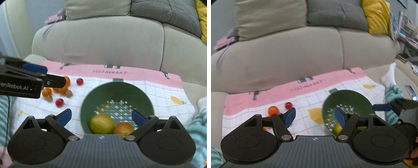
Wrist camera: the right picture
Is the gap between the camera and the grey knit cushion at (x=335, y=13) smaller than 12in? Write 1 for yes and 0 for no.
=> 0
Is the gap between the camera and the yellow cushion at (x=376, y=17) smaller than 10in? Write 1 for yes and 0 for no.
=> 0
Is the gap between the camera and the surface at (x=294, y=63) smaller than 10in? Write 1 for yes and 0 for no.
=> 0
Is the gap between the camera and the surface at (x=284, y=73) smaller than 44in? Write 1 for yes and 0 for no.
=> 1
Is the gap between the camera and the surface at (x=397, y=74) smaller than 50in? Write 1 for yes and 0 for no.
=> 1
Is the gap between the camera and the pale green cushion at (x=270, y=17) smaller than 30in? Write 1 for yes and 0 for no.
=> 1
